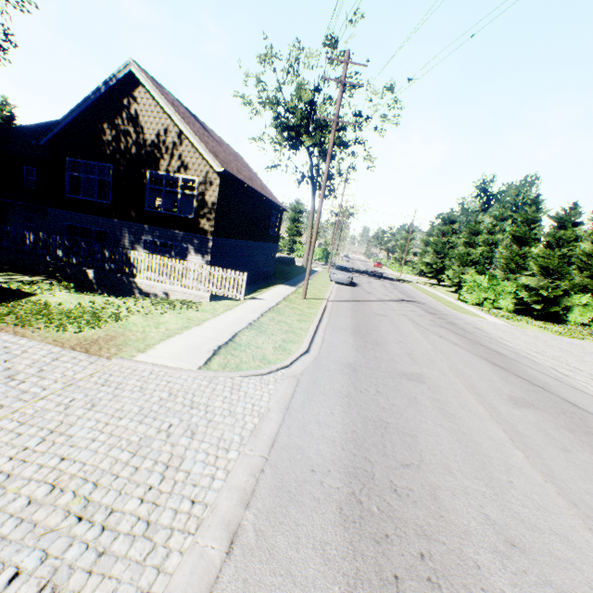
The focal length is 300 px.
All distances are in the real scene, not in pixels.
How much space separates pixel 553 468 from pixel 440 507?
2.85 metres

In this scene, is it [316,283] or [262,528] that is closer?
[262,528]

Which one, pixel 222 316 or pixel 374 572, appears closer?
pixel 374 572

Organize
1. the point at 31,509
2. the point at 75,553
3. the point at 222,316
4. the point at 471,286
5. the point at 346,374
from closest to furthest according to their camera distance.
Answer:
1. the point at 75,553
2. the point at 31,509
3. the point at 346,374
4. the point at 222,316
5. the point at 471,286

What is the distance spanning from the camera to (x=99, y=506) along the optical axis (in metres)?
3.03

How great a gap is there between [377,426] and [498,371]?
6867mm

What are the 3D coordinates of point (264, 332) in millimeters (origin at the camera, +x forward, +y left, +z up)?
(9320, 1005, -1121)

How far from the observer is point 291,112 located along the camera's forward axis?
32.1 m

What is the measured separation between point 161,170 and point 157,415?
14.8m

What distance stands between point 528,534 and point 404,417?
7.86 ft

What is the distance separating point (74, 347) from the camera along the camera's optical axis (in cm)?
638

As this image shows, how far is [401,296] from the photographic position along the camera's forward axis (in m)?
25.9

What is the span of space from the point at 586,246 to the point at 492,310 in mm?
13139

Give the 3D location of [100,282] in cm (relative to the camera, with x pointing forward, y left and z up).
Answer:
(1435, 949, 70)

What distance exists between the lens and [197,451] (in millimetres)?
4016

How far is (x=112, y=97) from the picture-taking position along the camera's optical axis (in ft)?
50.9

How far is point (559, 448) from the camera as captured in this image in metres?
5.75

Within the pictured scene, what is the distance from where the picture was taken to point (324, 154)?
110 ft

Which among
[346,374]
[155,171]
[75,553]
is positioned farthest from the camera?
[155,171]

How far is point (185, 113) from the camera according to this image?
17.3 metres

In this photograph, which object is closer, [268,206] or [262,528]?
[262,528]

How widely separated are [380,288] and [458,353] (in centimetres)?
1811

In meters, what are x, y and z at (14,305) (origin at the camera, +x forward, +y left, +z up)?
(8.02, 7.63, -0.24)
